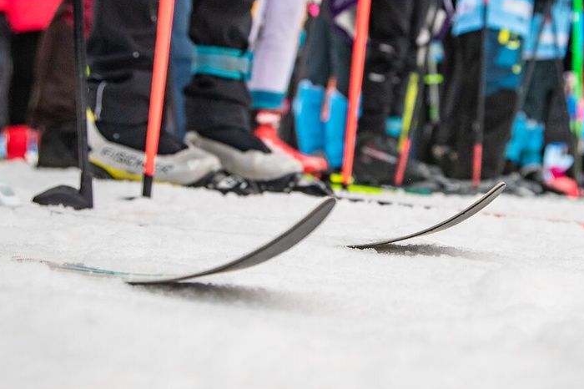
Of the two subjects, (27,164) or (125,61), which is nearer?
(125,61)

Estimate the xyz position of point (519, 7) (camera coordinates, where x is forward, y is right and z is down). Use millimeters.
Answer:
(2612, 1051, -862)

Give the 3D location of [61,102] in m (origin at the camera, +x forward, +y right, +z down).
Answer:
(2.21, -0.83, -0.34)

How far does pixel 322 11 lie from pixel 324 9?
0.11 feet

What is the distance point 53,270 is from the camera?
508 mm

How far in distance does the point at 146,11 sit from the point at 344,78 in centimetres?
163

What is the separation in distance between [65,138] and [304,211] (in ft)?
4.46

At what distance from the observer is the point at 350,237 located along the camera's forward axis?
787 millimetres

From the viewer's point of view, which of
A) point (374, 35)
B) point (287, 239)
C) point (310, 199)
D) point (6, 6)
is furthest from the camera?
point (6, 6)

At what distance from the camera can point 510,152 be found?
3117 mm

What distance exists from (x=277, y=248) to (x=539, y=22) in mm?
3217

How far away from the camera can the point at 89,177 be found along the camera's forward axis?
3.26 feet

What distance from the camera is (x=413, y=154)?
3.98m

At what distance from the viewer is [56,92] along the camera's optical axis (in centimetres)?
220

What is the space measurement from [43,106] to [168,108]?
1.44ft

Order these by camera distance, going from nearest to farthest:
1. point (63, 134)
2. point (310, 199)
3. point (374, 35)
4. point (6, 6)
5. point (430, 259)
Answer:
point (430, 259), point (310, 199), point (63, 134), point (374, 35), point (6, 6)

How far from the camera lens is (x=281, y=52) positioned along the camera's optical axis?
2.03 metres

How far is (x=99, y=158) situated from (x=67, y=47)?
3.40ft

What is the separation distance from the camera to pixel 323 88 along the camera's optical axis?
3216mm

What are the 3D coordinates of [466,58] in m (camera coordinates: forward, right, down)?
(2.71, 0.83, -0.65)

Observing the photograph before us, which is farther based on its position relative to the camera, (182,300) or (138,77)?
(138,77)

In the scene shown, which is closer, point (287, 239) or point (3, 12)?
point (287, 239)

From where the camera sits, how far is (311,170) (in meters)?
2.31
